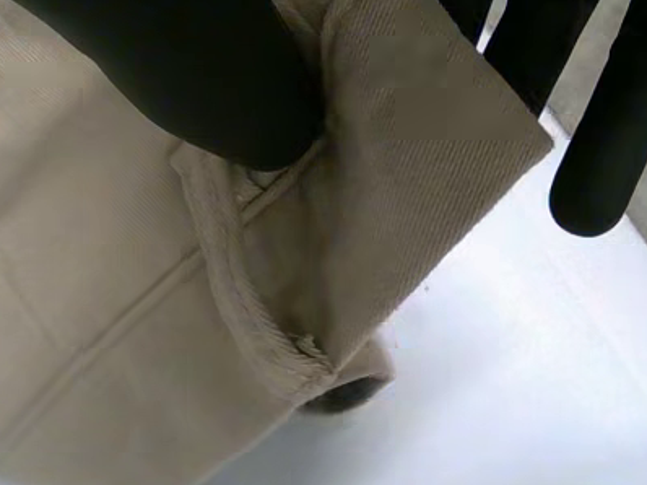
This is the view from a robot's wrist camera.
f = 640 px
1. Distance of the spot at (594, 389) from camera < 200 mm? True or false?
false
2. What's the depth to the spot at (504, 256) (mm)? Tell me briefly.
The depth is 472 mm.
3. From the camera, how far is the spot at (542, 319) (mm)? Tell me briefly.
Roughly 453 mm.
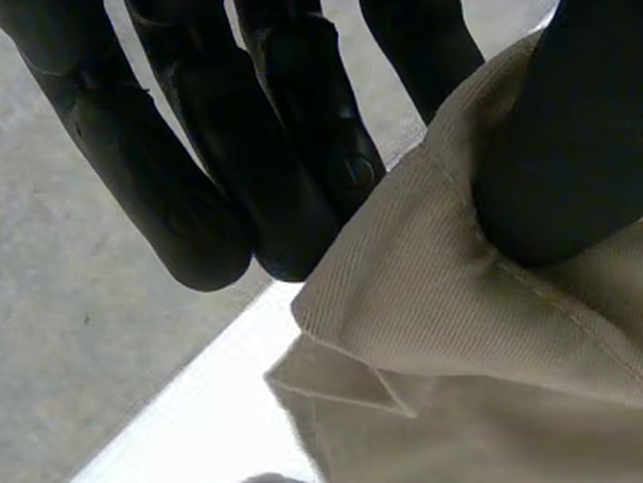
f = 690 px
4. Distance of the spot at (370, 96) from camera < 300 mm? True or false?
false
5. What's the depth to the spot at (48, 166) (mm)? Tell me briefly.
The depth is 615 mm.
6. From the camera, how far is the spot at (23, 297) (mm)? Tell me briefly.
Roughly 620 mm.
